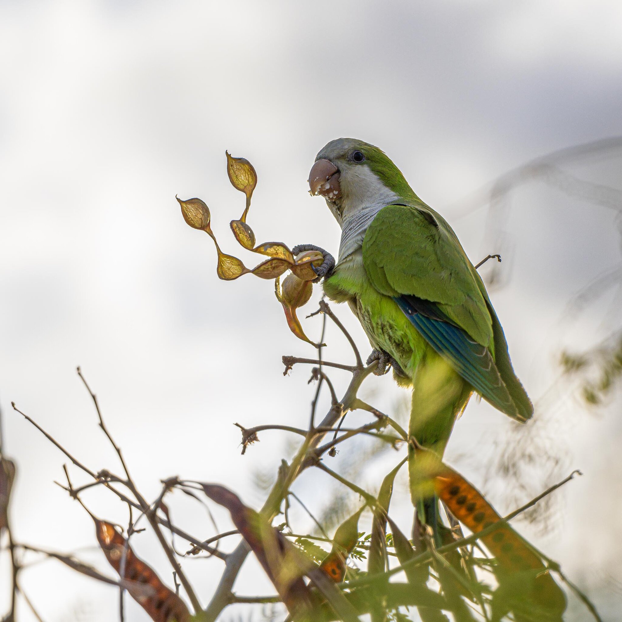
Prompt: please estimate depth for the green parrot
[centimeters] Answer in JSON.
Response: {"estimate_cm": 57.4}

